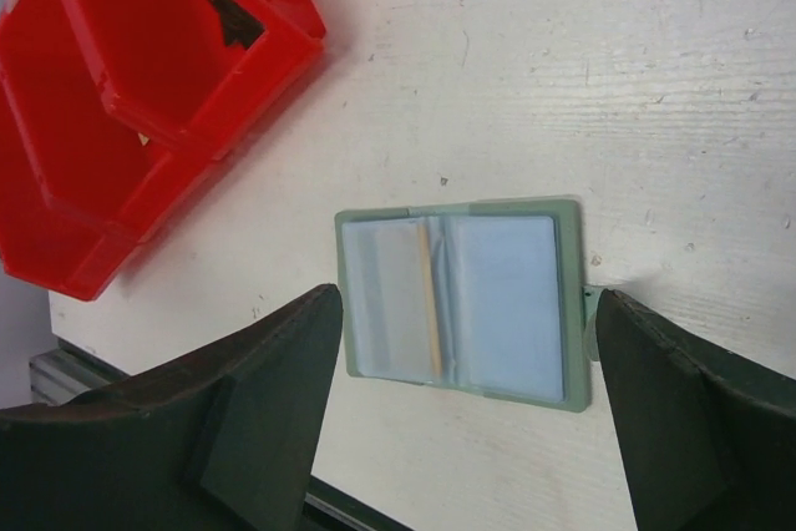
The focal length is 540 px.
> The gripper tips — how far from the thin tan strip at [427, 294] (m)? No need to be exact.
0.16 m
